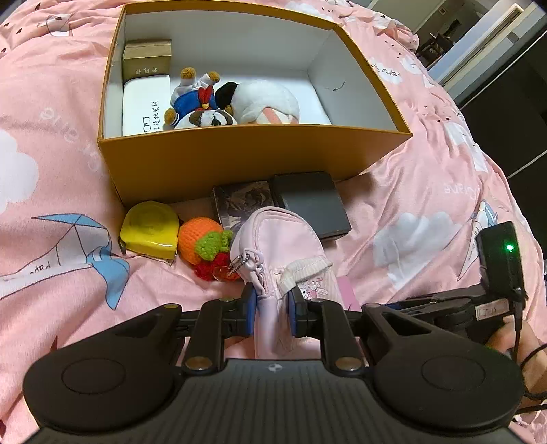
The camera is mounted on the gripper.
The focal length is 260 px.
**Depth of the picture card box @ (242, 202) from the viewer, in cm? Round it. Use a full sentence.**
The distance between the lens and the picture card box @ (242, 202) is 24 centimeters.

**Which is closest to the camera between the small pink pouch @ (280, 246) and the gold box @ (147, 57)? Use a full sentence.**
Between the gold box @ (147, 57) and the small pink pouch @ (280, 246), the nearer to the camera turns out to be the small pink pouch.

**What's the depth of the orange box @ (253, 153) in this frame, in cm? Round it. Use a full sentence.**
Relative to the camera, the orange box @ (253, 153) sits at a depth of 20 centimeters.

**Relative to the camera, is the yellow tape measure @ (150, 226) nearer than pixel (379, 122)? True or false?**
True

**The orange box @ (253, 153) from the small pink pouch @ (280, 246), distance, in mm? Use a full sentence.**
The straight-line distance between the orange box @ (253, 153) and the small pink pouch @ (280, 246) is 84 millimeters.

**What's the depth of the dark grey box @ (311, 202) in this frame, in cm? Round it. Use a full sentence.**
The estimated depth of the dark grey box @ (311, 202) from the camera is 25 centimeters.

